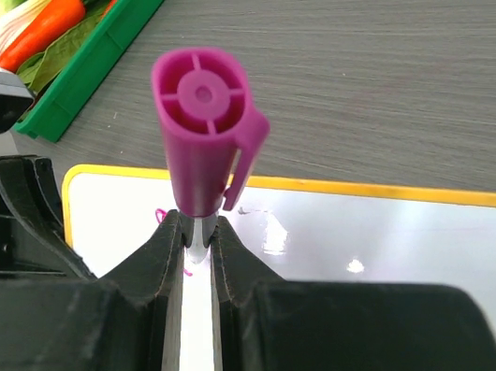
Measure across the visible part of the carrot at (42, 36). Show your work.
Actual size ≈ 3.5 cm
Opposite edges: (30, 24), (49, 44)
Size in the image = √((49 − 30)² + (44 − 24)²) = 28 px
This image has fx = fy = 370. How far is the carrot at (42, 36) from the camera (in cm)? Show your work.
Depth = focal length × actual size ÷ size in the image = 370 × 3.5 ÷ 28 = 46.2 cm
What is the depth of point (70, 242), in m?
0.251
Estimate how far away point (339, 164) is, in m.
0.332
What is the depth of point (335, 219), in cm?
17.5
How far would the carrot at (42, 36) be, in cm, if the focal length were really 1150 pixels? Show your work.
Depth = focal length × actual size ÷ size in the image = 1150 × 3.5 ÷ 28 = 143.8 cm
